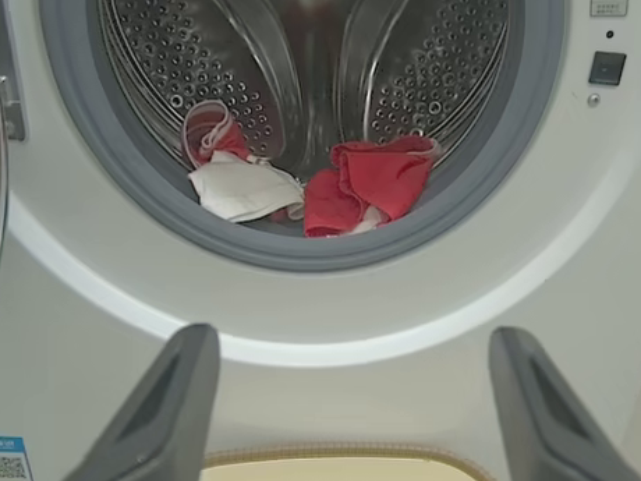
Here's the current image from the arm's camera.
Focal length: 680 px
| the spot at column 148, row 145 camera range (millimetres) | 482 |
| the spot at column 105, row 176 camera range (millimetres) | 467 |
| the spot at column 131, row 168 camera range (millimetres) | 463 |
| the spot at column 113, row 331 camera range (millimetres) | 496 |
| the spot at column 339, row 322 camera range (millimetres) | 514 |
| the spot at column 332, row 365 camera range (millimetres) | 509 |
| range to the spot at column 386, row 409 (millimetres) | 531 |
